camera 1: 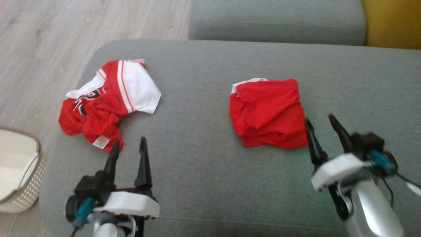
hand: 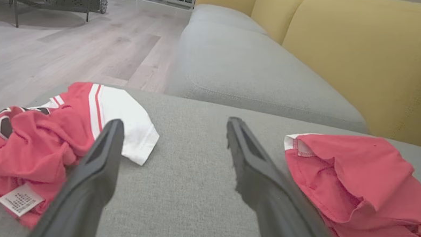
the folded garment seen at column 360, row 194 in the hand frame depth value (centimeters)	30.0
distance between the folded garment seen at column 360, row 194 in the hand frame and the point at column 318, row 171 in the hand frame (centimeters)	5.2
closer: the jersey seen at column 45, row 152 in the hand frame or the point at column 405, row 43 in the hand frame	jersey seen at column 45, row 152 in the hand frame
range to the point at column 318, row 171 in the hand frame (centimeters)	34.2
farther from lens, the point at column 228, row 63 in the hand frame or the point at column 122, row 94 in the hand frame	point at column 228, row 63 in the hand frame
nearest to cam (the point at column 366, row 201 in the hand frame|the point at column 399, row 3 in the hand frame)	point at column 366, row 201 in the hand frame
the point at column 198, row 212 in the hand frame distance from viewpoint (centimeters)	28.7
